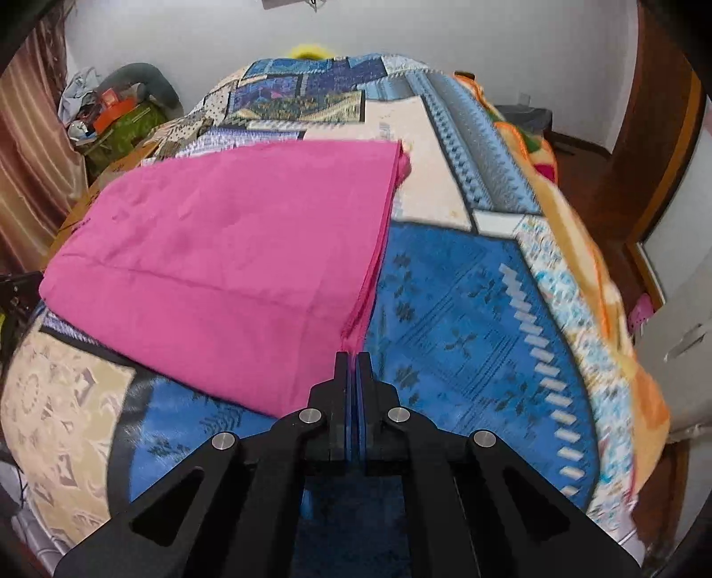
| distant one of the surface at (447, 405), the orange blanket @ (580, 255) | the orange blanket @ (580, 255) |
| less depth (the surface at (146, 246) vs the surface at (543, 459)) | the surface at (543, 459) |
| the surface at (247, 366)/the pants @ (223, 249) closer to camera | the surface at (247, 366) |
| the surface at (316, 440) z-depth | 2.7 in |
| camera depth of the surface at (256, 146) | 9.9 in |
